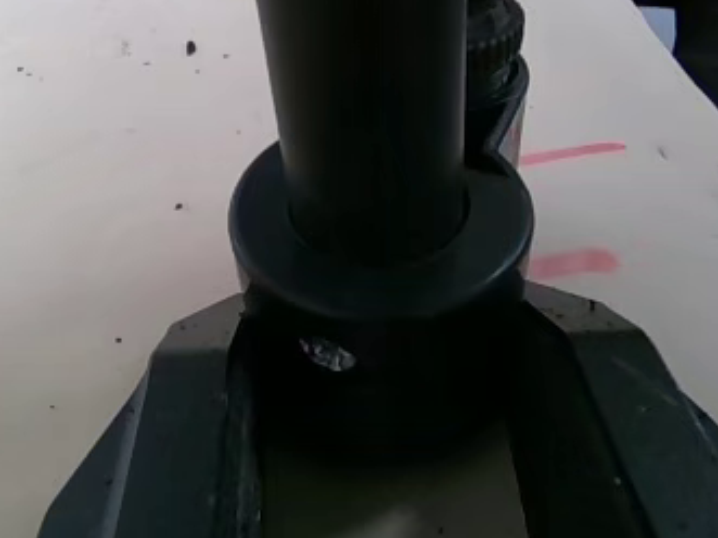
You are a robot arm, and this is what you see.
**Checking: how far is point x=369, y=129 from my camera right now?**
0.070 metres.

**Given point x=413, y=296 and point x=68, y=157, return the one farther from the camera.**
Point x=68, y=157.

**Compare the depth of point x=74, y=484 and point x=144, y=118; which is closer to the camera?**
Point x=74, y=484.

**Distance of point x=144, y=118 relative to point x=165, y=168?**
0.014 metres.

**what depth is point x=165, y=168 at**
0.136 metres.

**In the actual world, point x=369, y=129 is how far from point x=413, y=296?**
0.016 metres.

